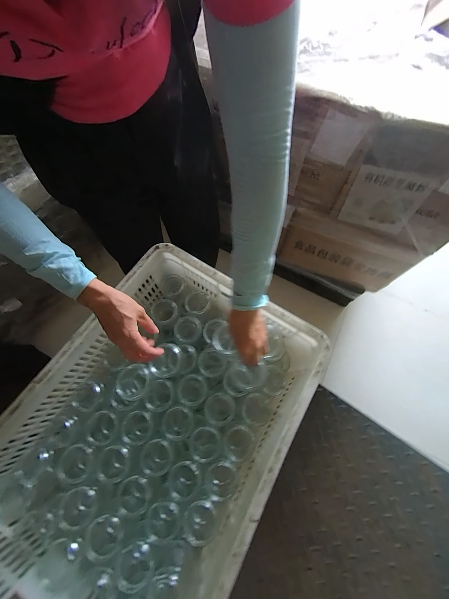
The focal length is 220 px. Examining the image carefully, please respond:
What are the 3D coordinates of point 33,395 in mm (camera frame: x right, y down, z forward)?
(-321, 162, 367)

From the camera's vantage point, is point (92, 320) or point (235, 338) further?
point (92, 320)

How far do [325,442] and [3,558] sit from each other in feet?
2.314

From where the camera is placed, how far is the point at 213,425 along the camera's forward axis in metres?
0.454

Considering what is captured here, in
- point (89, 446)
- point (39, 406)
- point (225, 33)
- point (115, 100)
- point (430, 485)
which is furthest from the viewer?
point (430, 485)

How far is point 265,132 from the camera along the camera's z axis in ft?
0.682

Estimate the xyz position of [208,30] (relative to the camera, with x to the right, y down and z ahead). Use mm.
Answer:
(-13, -218, 177)

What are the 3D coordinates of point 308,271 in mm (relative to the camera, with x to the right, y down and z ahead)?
(361, -120, 943)

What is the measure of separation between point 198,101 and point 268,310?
1.290 ft

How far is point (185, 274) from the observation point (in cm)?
54.4

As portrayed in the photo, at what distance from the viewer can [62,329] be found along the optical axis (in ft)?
3.222

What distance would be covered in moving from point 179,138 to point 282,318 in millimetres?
397

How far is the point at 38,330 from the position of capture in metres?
0.902

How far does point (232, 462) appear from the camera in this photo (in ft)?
1.405

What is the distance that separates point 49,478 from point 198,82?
0.783m

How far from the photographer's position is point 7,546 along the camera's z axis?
1.220ft

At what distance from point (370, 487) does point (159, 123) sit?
3.281ft

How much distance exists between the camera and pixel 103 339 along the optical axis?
0.469m

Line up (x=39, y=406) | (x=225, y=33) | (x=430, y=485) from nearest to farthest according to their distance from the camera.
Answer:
(x=225, y=33) → (x=39, y=406) → (x=430, y=485)

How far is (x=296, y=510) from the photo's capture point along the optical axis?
59.8cm

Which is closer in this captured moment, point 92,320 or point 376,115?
point 92,320

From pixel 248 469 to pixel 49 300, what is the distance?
40.28 inches

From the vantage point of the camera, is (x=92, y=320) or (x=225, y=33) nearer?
(x=225, y=33)
